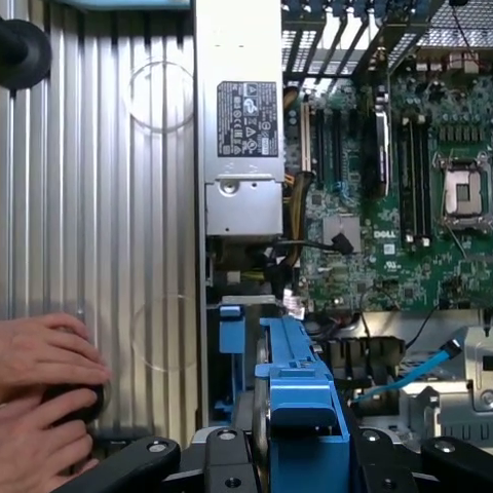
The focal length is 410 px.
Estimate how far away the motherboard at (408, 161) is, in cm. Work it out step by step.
Actual span: about 29.4 cm
Edge pixels: (401, 73), (420, 311)
Span in the image = sqrt((420 - 401)^2 + (311 - 73)^2) = 239 px
Distance from the camera = focal length * actual span / span in the image = 410 * 29.4 / 239 = 50.4 cm
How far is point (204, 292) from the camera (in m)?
0.327
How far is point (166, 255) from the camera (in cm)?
49.7
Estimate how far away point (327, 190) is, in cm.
48.8
